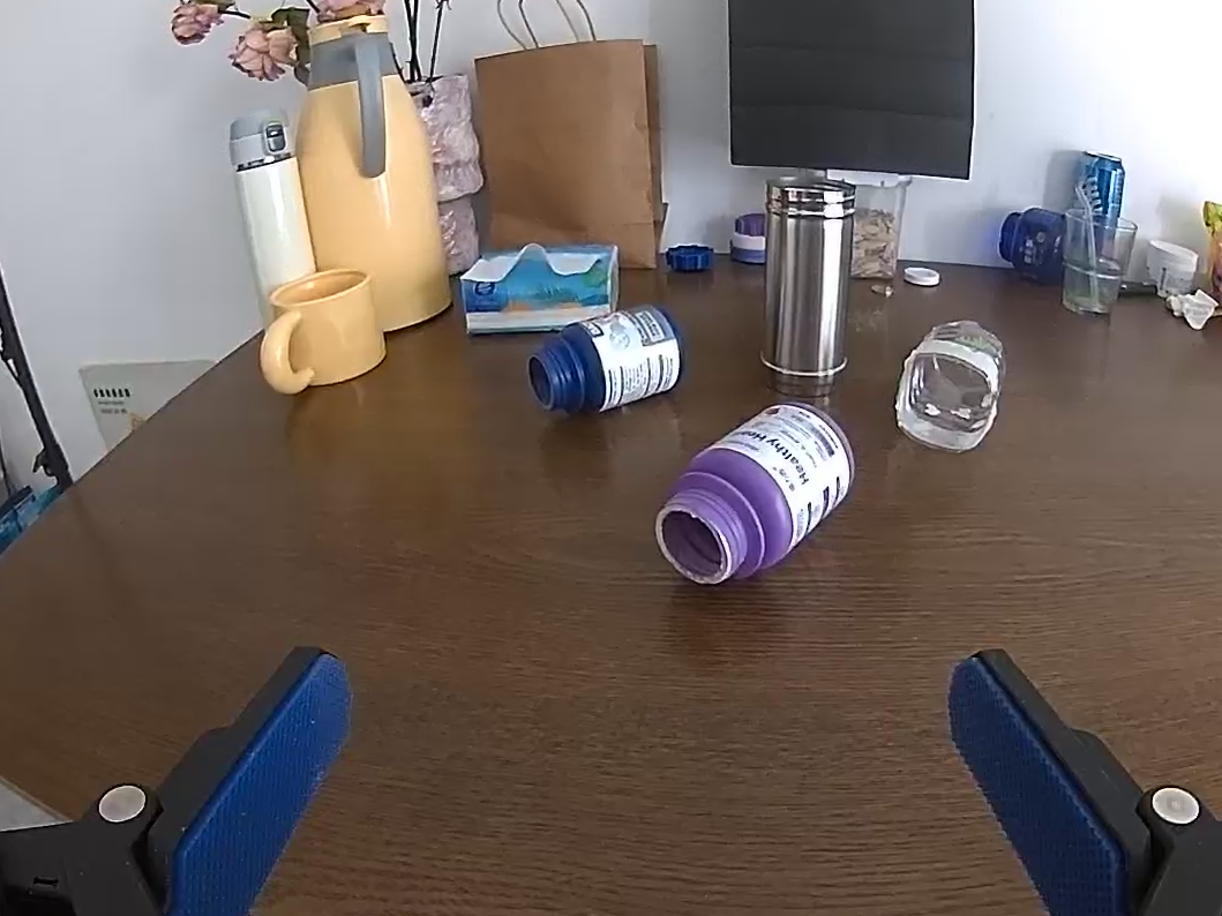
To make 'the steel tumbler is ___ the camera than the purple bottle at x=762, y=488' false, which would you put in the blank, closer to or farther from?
closer to
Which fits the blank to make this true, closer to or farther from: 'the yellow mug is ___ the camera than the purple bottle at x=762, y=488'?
farther from
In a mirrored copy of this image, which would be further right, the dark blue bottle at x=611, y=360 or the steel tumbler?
the dark blue bottle
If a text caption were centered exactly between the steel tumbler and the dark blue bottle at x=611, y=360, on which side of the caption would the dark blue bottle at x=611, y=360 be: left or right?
left
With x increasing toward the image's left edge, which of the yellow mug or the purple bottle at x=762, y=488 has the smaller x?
the purple bottle
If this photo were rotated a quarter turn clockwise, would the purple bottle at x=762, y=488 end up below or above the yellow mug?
below
